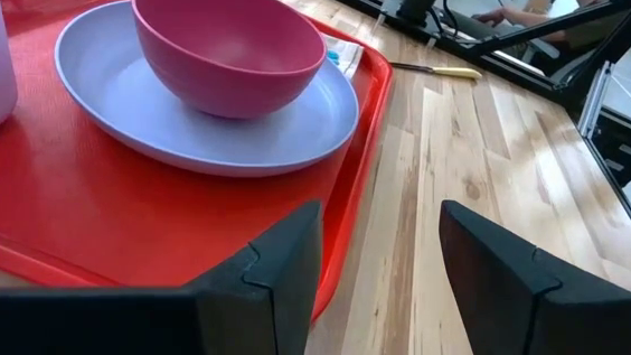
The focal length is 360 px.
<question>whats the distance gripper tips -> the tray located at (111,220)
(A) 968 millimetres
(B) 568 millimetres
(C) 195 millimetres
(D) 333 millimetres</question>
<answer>C</answer>
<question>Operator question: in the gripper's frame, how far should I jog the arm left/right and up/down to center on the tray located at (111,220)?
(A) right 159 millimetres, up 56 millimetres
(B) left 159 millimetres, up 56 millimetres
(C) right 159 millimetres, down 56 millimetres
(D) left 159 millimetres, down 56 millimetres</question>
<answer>D</answer>
